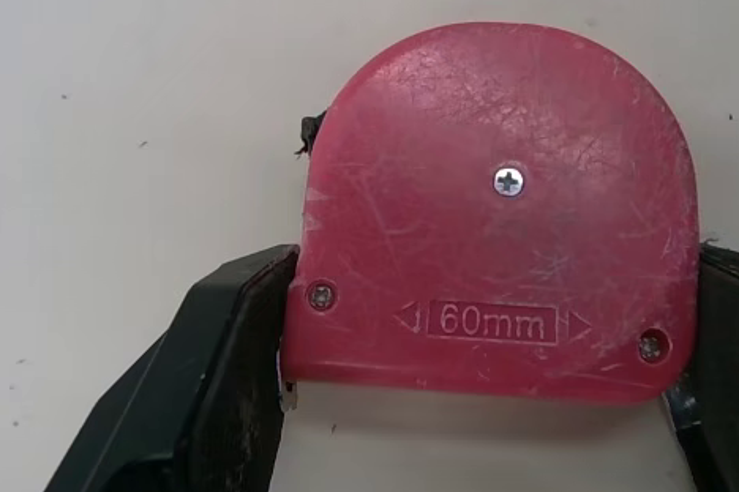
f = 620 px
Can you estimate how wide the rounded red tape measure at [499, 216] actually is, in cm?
5.5
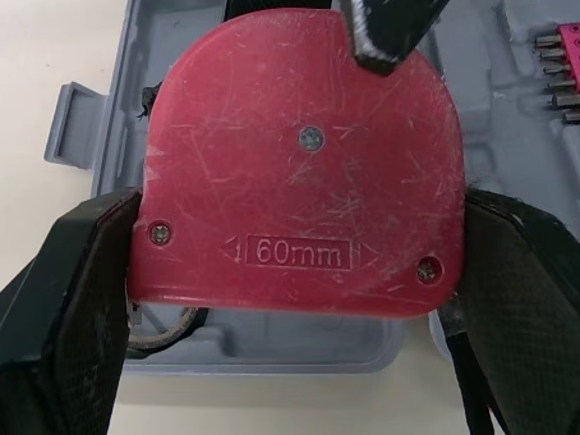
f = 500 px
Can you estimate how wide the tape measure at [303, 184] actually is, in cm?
5.5
